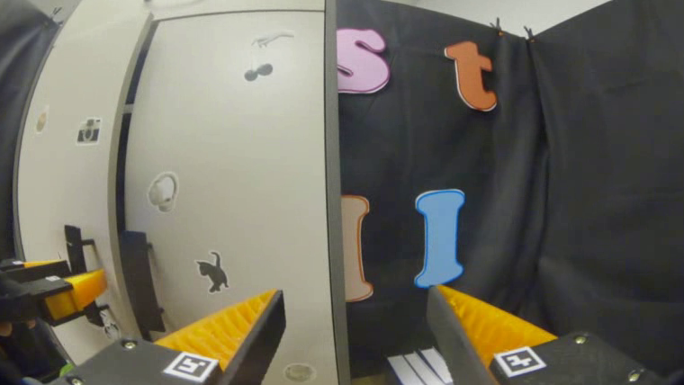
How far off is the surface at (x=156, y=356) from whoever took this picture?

Around 6.9 centimetres.

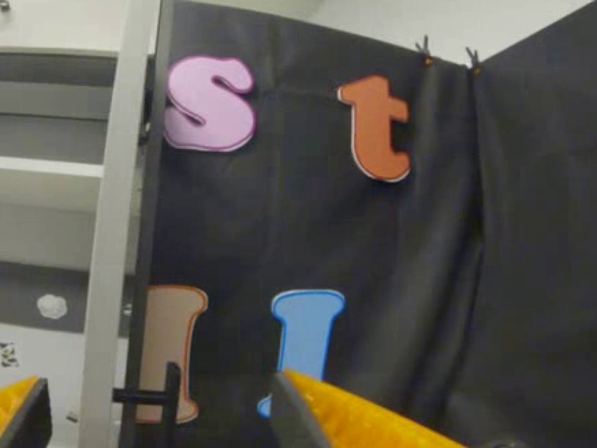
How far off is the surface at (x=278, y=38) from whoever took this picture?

Around 91.9 centimetres.

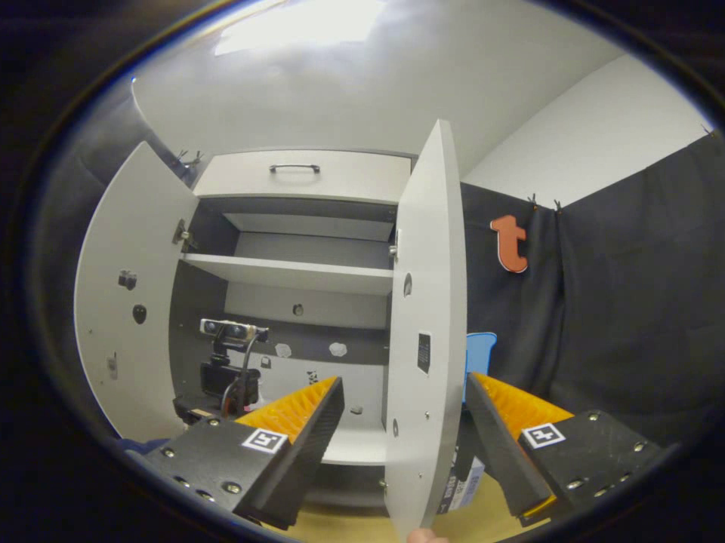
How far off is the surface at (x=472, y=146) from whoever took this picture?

Around 162.7 centimetres.

